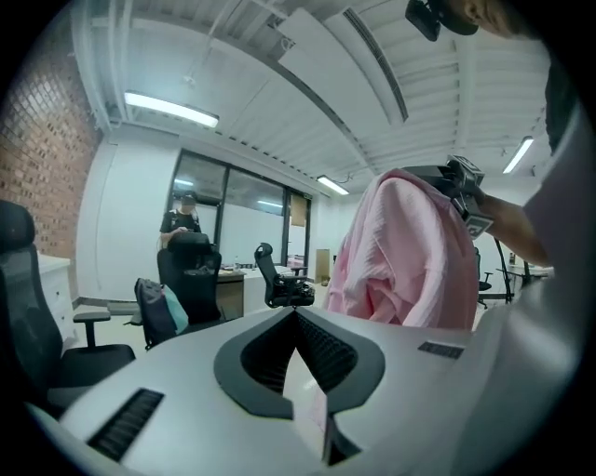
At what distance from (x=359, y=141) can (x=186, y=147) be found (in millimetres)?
3138

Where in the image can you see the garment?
[409, 251]

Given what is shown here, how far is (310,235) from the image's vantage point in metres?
4.299

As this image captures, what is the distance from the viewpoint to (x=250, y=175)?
9.665 feet

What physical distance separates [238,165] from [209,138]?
2.754 feet

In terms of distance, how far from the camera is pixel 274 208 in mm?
3445

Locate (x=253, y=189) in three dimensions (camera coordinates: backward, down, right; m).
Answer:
(-3.014, -1.082, -0.964)

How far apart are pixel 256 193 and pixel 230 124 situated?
1.548 metres

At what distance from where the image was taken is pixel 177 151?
1.654m

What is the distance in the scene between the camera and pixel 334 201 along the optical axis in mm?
4606

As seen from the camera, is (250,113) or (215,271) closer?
(215,271)

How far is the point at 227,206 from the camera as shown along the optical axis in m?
2.603

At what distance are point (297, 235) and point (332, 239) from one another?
1.340m

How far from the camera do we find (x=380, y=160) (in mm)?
2609

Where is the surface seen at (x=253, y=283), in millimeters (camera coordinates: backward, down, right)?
(-2267, 792, -724)

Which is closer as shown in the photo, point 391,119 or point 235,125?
point 391,119

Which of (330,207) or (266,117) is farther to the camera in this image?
(330,207)

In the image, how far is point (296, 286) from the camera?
67.44 inches
